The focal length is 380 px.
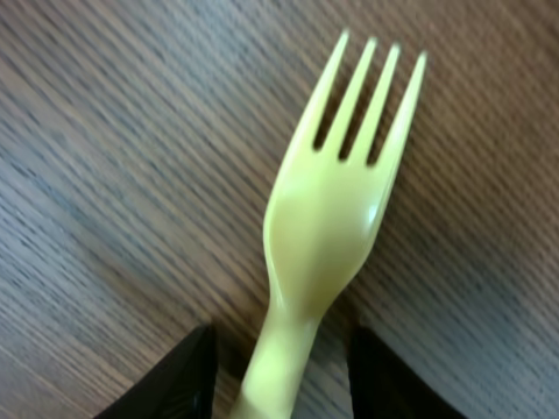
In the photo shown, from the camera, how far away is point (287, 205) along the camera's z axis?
0.282 ft

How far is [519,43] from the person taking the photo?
83mm

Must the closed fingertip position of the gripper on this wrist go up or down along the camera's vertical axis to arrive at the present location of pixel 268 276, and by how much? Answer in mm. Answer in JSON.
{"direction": "up", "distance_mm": 18}

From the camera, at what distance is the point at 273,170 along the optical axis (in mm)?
91

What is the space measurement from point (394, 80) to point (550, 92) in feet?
0.117

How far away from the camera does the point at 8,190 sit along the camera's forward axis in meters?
0.095

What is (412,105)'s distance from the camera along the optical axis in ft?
0.278

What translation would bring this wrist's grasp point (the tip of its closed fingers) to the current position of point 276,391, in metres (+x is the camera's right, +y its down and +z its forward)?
(-0.001, 0.010, -0.004)

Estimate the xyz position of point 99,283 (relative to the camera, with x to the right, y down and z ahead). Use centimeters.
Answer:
(-4.7, 1.9, 9.9)

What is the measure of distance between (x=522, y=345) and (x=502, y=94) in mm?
64

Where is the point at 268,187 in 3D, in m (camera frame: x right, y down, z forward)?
(-0.003, -0.005, 0.092)

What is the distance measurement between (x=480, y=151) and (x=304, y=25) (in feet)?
0.165

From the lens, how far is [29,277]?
0.100 m

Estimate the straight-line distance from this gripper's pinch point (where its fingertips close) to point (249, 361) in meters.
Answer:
0.009

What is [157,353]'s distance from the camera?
0.336ft

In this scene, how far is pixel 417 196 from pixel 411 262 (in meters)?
0.017

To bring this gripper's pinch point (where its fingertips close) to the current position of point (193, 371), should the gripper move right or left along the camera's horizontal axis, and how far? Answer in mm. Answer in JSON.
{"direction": "left", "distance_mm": 18}

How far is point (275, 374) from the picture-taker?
91mm

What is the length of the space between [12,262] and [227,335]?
0.196ft

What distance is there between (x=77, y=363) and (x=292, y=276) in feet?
0.220

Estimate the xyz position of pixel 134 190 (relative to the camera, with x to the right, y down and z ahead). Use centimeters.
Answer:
(-3.6, -0.5, 9.4)

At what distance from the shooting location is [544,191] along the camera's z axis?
89 mm
